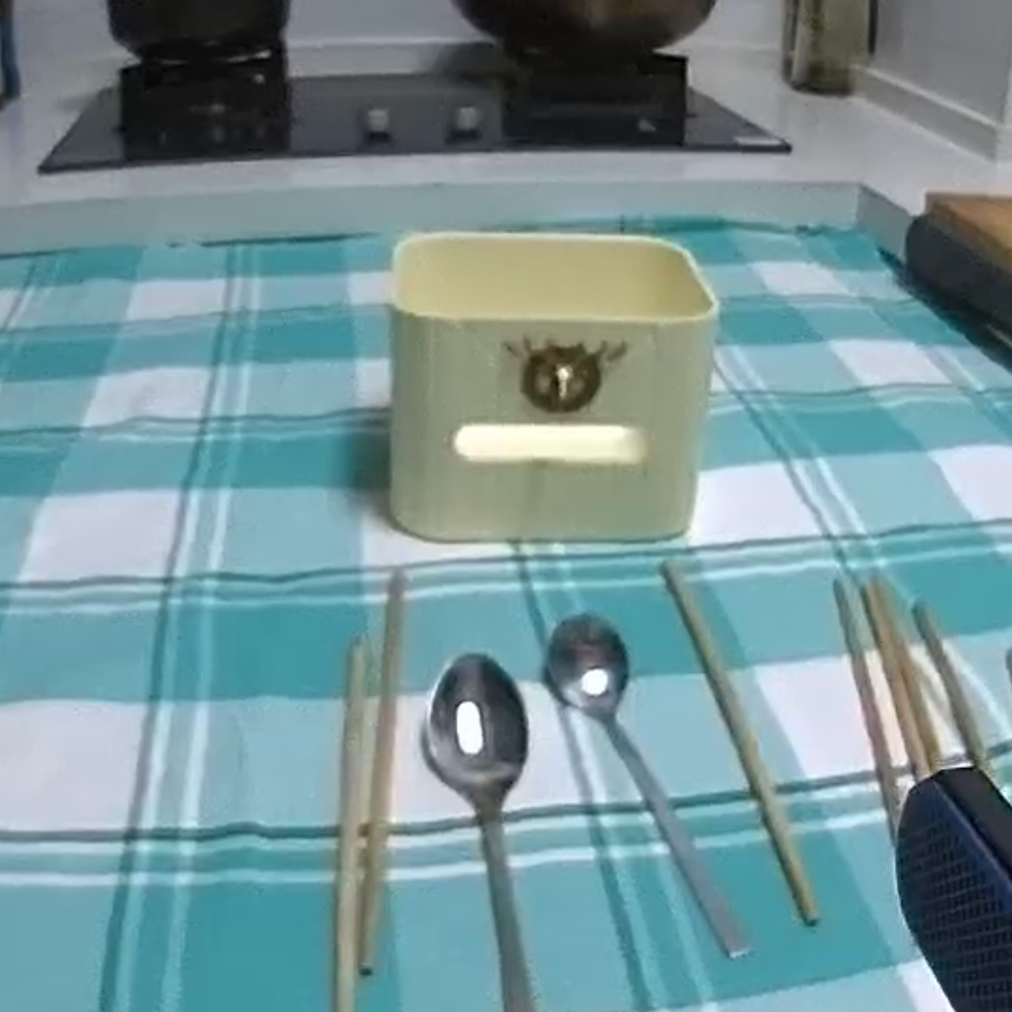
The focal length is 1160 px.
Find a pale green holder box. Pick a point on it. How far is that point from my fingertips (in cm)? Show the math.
Where the fingertips would meet: pixel (401, 747), depth ~ 13.1 cm
Pale green holder box: pixel (555, 365), depth ~ 54.7 cm
Forward = object depth - fingertip depth = 54.7 - 13.1 = 41.6 cm
Right of the fingertips ~ 7.3 cm
Down from the fingertips ~ -7.2 cm
Distance = sqrt(forward**2 + right**2 + down**2) = sqrt(41.6**2 + 7.3**2 + (-7.2)**2) = 42.8 cm
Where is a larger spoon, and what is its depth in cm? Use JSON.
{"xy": [471, 723], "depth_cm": 44.4}
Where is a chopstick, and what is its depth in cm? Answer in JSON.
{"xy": [679, 587], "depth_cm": 55.3}
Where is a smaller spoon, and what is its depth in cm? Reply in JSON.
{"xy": [585, 663], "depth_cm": 48.0}
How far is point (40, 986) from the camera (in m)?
0.346
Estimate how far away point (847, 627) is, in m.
0.521
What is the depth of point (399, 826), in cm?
42.0
